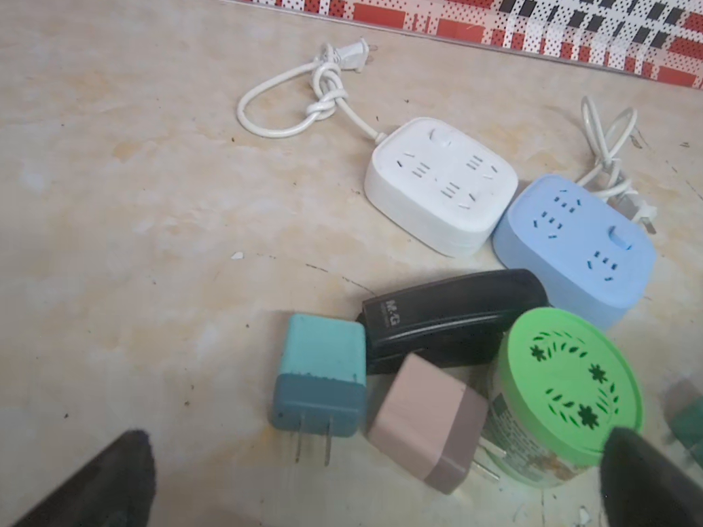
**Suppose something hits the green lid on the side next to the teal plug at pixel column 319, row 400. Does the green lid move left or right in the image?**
right

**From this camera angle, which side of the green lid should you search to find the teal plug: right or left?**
left

